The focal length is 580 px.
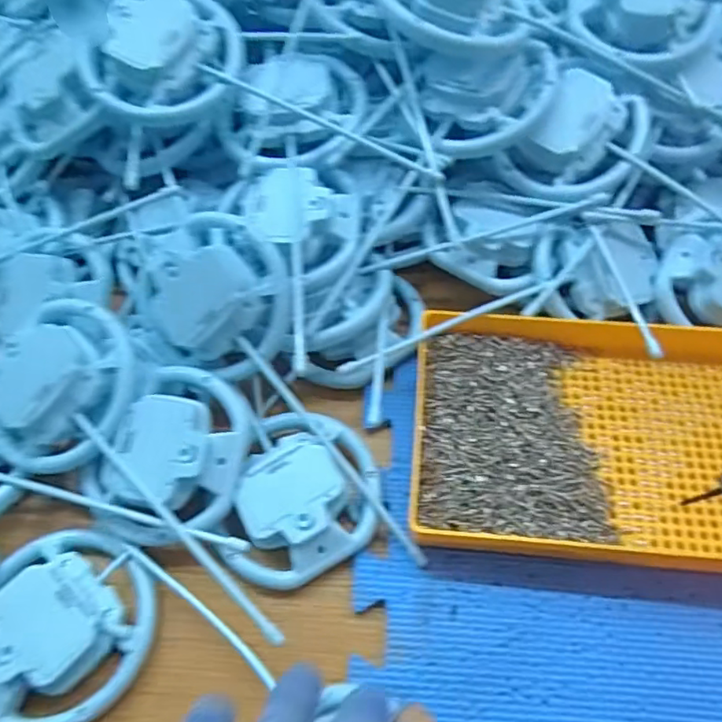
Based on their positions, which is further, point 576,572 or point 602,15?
point 602,15

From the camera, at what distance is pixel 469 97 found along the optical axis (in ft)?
1.254

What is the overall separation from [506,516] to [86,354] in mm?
260

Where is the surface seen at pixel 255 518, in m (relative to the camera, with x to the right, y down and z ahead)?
(-0.060, 0.090, 0.330)

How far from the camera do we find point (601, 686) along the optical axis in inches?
11.90

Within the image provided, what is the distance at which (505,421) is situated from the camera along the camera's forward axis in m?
0.355

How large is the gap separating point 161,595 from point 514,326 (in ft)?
0.906

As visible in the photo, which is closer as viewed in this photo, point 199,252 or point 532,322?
point 199,252

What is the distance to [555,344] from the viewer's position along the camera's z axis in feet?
1.302

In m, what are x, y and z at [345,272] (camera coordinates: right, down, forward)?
(-0.010, -0.057, 0.374)

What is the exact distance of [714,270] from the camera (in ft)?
1.258

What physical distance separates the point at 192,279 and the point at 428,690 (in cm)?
26.3

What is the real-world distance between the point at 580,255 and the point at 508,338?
0.074m

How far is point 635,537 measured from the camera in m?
0.329

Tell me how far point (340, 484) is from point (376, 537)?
1.59 inches

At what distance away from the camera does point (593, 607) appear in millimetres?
322

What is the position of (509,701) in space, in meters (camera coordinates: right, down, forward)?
(0.077, 0.176, 0.300)

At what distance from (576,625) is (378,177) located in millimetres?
312

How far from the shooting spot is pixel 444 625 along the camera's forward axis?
0.319 meters

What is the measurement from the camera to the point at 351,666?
311 mm

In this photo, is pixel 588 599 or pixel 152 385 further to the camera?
pixel 152 385
